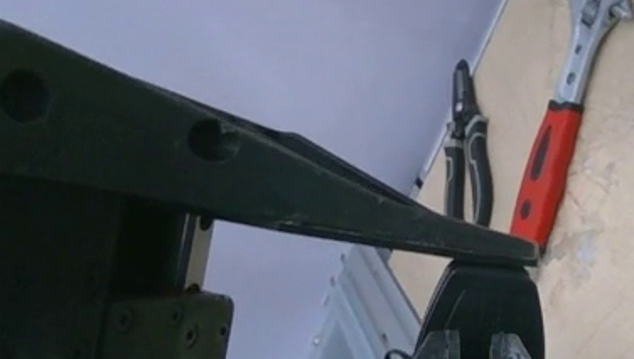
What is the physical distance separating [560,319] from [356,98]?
1.046 feet

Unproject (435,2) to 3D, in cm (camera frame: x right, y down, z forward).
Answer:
(11.0, -16.2, 67.5)

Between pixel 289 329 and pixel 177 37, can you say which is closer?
pixel 177 37

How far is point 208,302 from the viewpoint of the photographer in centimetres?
19.5

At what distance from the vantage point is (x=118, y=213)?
16.2cm

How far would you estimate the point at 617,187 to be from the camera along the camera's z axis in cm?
43.5

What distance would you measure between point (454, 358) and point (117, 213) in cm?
7.8

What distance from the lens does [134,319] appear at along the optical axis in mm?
171

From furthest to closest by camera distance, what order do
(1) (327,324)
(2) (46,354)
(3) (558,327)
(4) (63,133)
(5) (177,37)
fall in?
1. (1) (327,324)
2. (5) (177,37)
3. (3) (558,327)
4. (2) (46,354)
5. (4) (63,133)

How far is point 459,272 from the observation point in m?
0.152

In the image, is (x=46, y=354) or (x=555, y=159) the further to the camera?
(x=555, y=159)

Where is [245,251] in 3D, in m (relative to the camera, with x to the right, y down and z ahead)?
(-0.066, 0.072, 0.749)

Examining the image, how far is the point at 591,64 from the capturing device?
1.581 feet

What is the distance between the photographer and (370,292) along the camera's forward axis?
0.709m

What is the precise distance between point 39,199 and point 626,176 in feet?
1.225

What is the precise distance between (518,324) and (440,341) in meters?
0.029

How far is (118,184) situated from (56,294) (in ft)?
0.098

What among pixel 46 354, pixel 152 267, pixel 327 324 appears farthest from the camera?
pixel 327 324

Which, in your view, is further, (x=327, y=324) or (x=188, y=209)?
(x=327, y=324)

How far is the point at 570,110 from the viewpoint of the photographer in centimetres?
48.0

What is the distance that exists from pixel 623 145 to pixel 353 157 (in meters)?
0.324

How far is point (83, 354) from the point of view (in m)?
0.157

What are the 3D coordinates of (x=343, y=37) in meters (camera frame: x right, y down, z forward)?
(0.026, -0.125, 0.672)
